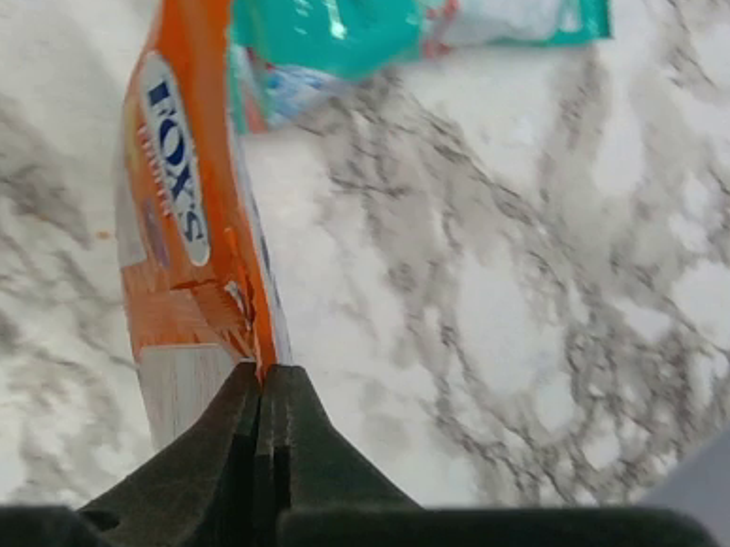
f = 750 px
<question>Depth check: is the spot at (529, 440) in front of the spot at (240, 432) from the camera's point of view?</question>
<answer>no</answer>
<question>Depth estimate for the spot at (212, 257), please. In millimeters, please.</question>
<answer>151 millimeters</answer>
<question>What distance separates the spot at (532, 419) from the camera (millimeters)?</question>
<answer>384 millimeters</answer>
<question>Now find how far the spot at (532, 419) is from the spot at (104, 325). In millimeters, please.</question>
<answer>217 millimeters</answer>
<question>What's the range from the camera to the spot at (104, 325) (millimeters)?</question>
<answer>300 millimeters</answer>
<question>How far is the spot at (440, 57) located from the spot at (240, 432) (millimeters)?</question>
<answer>254 millimeters</answer>
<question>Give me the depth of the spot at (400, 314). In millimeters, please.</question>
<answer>345 millimeters</answer>
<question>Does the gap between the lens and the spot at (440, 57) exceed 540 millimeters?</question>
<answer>no</answer>
